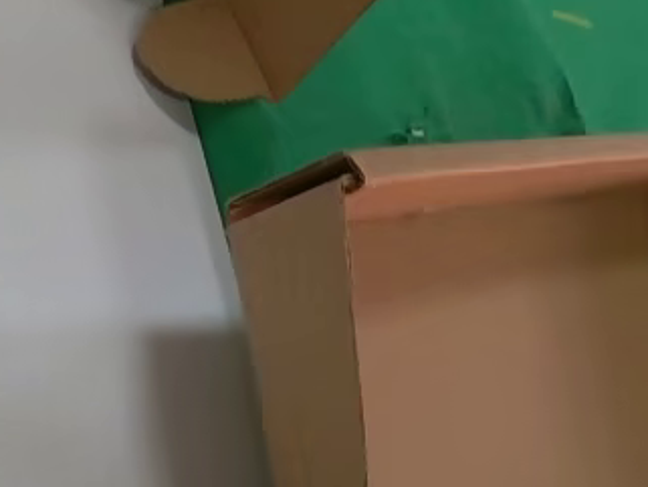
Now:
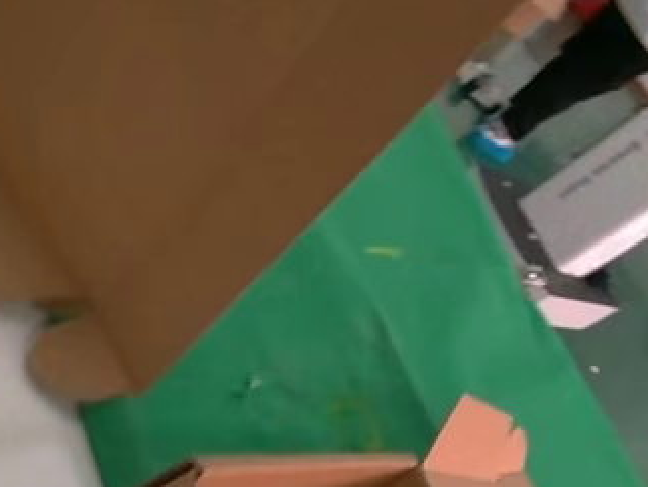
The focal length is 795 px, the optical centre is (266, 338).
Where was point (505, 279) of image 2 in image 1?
out of view
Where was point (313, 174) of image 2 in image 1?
out of view
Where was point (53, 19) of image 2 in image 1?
out of view
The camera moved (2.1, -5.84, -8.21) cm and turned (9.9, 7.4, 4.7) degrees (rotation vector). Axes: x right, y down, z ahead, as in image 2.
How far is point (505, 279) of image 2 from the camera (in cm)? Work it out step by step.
Same point in image 1: out of view, so can't triangulate
Depth by eye ≈ 78.3 cm
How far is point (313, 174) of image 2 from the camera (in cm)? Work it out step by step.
Same point in image 1: out of view, so can't triangulate
Depth by eye ≈ 28.6 cm
